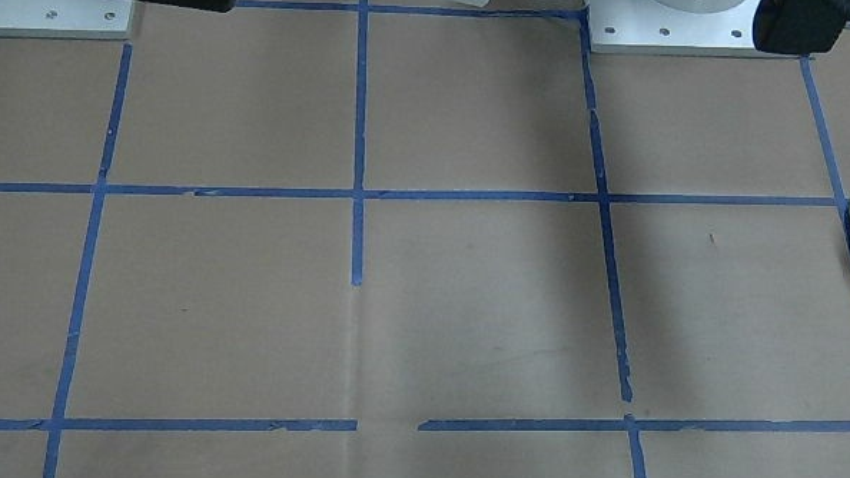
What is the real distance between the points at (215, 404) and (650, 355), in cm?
38.7
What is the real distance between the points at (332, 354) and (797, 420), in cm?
41.2
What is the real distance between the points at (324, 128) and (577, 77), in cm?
27.4
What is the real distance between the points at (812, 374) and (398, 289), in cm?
38.1
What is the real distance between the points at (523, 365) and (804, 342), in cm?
26.2
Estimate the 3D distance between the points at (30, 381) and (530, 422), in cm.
43.2
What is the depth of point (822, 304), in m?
0.938
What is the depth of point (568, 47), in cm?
108.2
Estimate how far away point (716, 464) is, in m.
0.848
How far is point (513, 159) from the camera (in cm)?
99.8
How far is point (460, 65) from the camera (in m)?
1.051
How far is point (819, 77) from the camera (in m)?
1.074
